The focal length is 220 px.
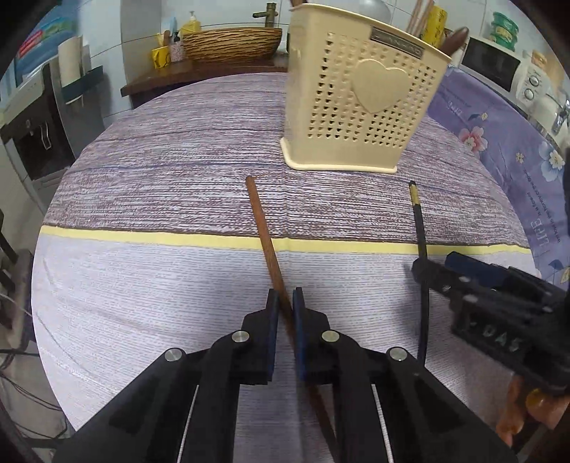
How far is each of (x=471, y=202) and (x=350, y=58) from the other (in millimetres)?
253

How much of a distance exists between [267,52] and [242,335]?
0.876m

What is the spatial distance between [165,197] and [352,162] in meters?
0.185

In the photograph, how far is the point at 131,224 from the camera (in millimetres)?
151

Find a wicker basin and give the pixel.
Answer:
[231,42]

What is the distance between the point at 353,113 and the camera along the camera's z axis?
6.35 inches

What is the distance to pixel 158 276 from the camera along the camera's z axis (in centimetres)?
13.0

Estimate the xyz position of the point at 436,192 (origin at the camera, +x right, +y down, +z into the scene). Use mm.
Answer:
(187, -58, 220)

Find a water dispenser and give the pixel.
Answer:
(39, 117)

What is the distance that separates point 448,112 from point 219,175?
97.4 cm

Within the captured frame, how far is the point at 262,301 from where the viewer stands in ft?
0.428

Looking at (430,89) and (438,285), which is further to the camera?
(430,89)

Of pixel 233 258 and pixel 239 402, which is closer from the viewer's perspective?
pixel 239 402

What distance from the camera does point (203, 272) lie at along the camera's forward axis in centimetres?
13.7

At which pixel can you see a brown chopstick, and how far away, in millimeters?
(262, 224), 163 millimeters

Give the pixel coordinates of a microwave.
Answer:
[499,72]

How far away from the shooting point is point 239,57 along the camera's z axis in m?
0.538

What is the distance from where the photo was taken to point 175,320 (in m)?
0.116

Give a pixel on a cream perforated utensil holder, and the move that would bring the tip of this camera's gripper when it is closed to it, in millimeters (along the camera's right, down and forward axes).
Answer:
(359, 106), offset (63, -148, 23)

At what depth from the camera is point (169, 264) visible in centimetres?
13.6

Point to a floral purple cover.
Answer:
[517,150]

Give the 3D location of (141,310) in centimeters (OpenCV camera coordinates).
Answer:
(-9.4, 4.7, 11.5)

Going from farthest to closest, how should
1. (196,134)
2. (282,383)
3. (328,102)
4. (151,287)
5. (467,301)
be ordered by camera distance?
(196,134)
(328,102)
(151,287)
(282,383)
(467,301)
